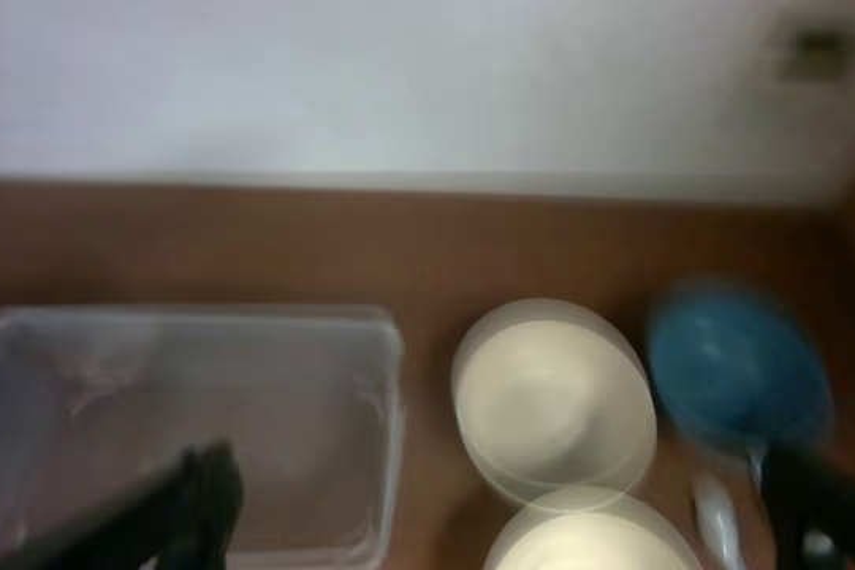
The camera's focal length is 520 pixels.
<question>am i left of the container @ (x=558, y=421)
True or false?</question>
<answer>True</answer>
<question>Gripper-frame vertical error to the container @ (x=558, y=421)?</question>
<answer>0.252 m down</answer>
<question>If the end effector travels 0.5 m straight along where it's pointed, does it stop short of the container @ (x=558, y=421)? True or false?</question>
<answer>False</answer>
